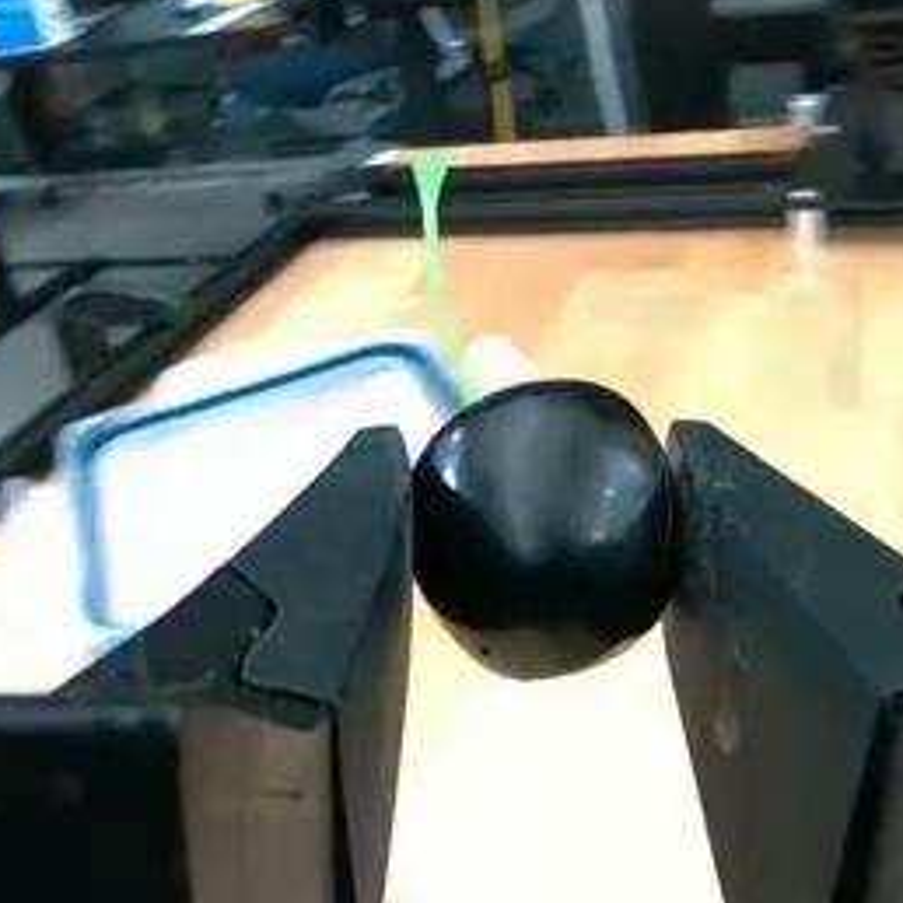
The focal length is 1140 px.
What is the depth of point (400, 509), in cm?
8.8
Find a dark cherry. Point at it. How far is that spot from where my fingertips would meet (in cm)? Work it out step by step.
Where the fingertips would meet: pixel (542, 487), depth ≈ 11.0 cm
Dark cherry: pixel (540, 474), depth ≈ 9.2 cm
Ahead = object depth - fingertip depth = 9.2 - 11.0 = -1.8 cm
Right of the fingertips ≈ -0.2 cm
Down from the fingertips ≈ -0.4 cm
Total distance = sqrt(ahead^2 + right^2 + down^2) = sqrt((-1.8)^2 + (-0.2)^2 + (-0.4)^2) = 1.9 cm
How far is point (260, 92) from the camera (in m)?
3.654
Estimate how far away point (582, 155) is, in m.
0.800
